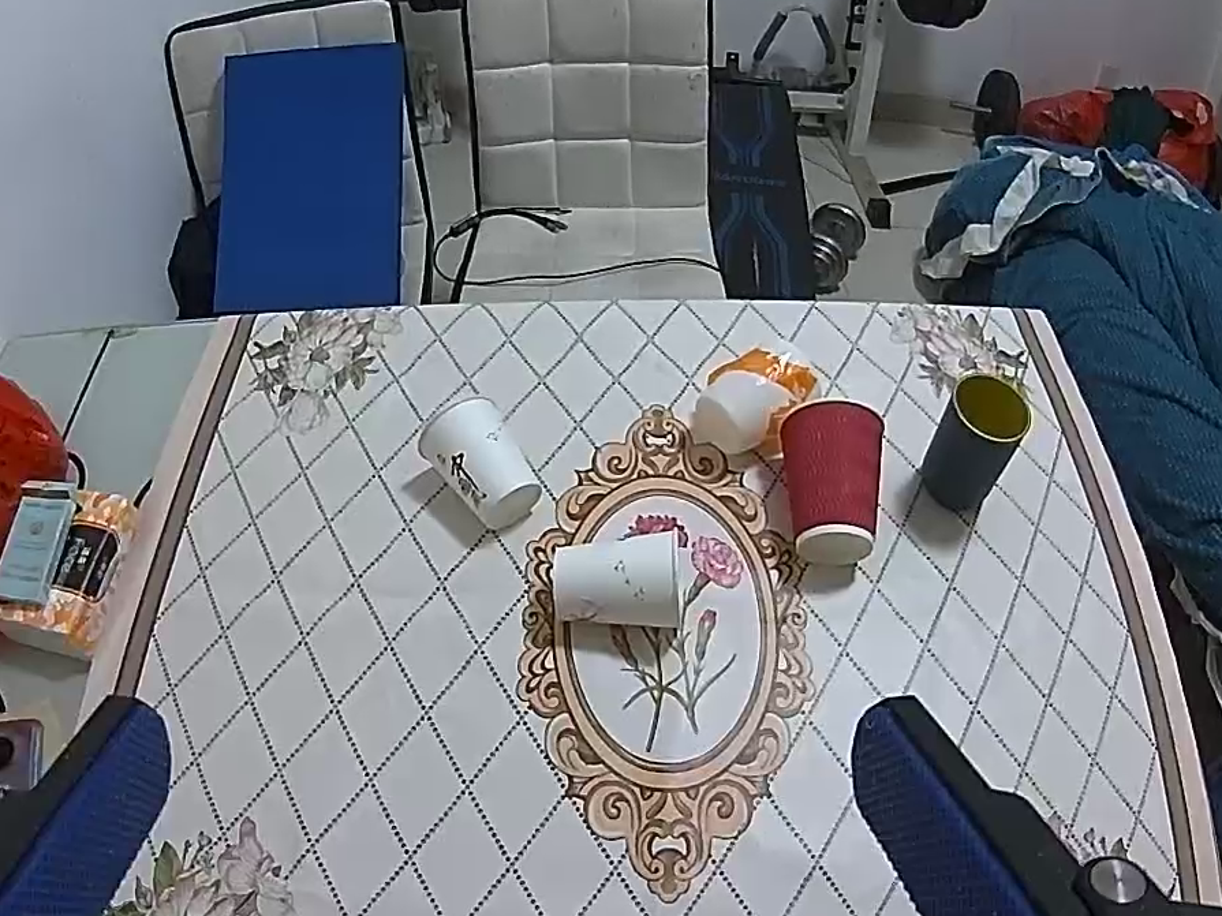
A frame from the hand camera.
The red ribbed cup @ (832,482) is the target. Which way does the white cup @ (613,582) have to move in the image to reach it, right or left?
right

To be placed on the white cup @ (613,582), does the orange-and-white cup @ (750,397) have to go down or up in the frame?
down

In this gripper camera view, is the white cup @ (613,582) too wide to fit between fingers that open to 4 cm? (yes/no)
yes

